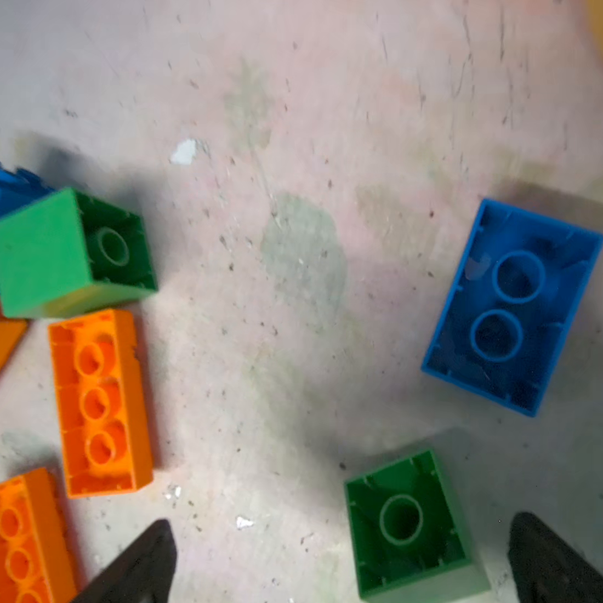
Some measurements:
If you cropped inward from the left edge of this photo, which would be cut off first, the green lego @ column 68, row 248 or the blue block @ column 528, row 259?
the green lego
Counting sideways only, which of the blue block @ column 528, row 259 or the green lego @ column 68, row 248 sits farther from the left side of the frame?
the blue block
